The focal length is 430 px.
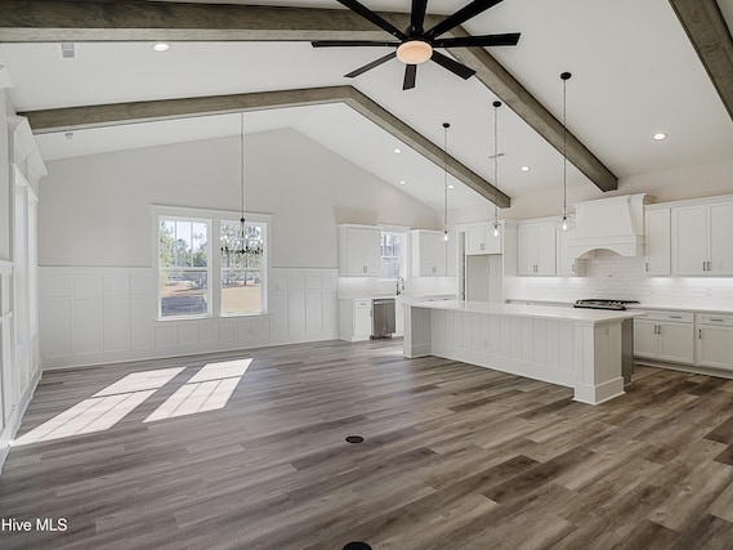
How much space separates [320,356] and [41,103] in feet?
15.6

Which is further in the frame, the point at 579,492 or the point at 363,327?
the point at 363,327

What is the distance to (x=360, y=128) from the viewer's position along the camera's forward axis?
7738mm

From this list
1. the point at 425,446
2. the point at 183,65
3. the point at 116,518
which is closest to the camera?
the point at 116,518

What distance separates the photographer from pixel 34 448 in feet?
11.1

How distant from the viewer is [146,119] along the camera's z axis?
4942 millimetres

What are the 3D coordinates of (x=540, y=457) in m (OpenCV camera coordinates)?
(1.26, 1.33, 3.16)

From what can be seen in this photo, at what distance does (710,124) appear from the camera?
17.6 ft

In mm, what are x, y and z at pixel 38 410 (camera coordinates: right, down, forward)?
(-3265, 1344, 4286)

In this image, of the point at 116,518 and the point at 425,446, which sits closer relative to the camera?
the point at 116,518

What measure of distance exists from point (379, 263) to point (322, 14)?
219 inches

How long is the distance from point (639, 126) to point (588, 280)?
2.79 metres

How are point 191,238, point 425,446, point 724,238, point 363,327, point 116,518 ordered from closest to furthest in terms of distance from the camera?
point 116,518
point 425,446
point 724,238
point 191,238
point 363,327

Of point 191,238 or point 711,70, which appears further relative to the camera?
point 191,238

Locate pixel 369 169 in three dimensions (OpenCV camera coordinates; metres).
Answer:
(0.05, -2.24, 9.21)

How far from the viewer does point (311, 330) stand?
27.7 feet

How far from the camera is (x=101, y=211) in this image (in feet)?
20.9

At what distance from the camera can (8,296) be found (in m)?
3.53

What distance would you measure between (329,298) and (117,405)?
184 inches

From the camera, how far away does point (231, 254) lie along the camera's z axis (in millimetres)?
7581

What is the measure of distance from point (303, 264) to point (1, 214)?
5319 millimetres

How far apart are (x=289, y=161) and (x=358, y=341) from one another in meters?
3.68

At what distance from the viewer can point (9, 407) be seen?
347 cm
